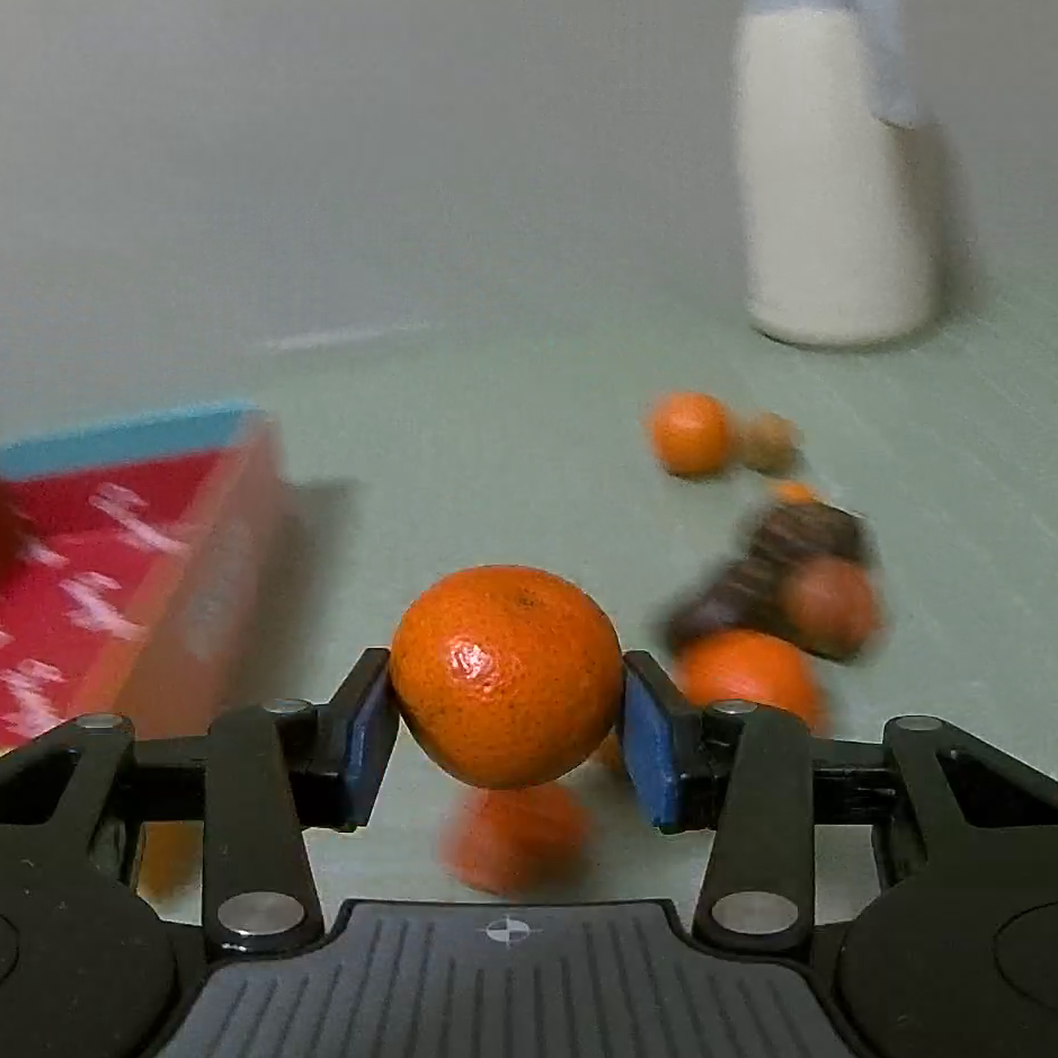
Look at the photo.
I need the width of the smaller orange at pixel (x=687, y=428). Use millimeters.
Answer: Approx. 39 mm
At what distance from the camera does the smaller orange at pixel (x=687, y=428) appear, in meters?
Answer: Approx. 0.371 m
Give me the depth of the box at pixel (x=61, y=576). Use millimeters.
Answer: Approx. 371 mm
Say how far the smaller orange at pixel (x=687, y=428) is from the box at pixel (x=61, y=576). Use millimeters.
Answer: Approx. 308 mm
